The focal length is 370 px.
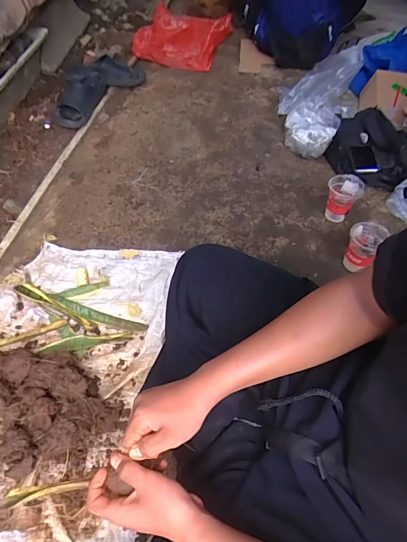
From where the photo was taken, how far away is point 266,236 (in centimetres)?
103.8

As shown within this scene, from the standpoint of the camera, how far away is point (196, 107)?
1.54 m

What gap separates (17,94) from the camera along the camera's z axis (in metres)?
1.29

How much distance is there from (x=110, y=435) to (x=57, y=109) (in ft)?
3.85

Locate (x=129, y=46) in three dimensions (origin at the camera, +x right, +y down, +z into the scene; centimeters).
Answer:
(-35.2, -107.0, 175.9)

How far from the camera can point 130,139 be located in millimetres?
1328

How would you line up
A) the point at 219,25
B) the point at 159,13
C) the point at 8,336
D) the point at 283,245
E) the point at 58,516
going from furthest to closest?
the point at 219,25 > the point at 159,13 > the point at 283,245 > the point at 8,336 > the point at 58,516

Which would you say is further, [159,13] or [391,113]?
[159,13]

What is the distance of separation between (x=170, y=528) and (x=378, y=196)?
3.692ft

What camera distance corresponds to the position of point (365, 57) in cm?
157.8

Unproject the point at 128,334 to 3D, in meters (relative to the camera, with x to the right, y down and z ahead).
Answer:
(-0.166, 0.142, 0.823)

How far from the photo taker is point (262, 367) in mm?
456

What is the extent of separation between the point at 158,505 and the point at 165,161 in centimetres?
106.6

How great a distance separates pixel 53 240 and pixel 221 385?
0.72 meters

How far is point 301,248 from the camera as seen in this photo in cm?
102.4

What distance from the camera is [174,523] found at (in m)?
0.40

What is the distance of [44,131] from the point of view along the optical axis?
1.29 m

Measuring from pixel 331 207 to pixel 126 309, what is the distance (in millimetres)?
646

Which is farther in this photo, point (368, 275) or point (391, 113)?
point (391, 113)

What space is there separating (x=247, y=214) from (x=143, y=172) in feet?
1.23

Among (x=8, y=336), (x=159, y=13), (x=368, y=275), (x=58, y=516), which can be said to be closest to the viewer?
(x=368, y=275)

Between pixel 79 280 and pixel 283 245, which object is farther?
pixel 283 245

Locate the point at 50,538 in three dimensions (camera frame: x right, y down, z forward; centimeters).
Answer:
(-24.0, 41.8, 57.9)
